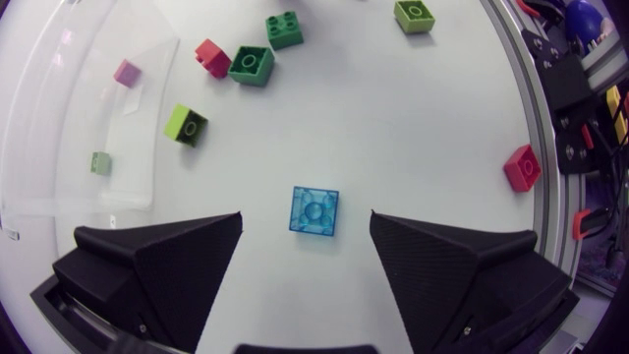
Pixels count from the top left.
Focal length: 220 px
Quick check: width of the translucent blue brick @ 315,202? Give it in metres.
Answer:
roughly 0.032m
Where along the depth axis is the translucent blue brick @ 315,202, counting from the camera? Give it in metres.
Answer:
roughly 0.161m
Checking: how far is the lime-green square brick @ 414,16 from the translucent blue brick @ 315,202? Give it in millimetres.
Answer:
roughly 199mm
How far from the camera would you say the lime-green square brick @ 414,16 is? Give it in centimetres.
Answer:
roughly 16.7cm
